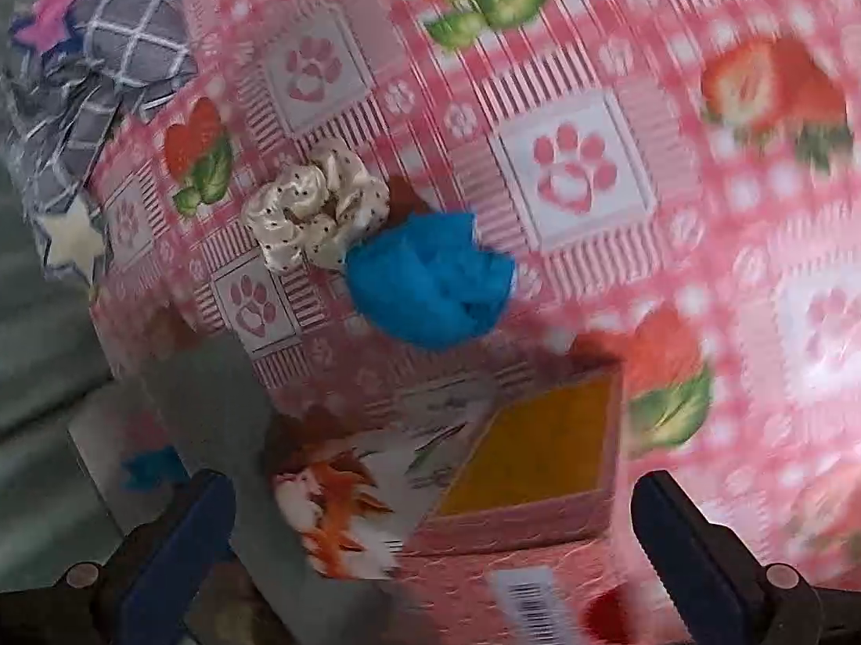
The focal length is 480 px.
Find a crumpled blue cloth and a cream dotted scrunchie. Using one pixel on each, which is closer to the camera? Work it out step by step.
Crumpled blue cloth: pixel (427, 289), depth ≈ 21.0 cm
Cream dotted scrunchie: pixel (314, 211), depth ≈ 25.3 cm
Compare the depths: 21.0 < 25.3
Answer: crumpled blue cloth
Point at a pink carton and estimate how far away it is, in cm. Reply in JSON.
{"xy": [529, 528], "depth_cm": 14.3}
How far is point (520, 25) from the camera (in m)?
0.221
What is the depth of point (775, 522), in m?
0.239
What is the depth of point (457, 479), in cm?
19.8
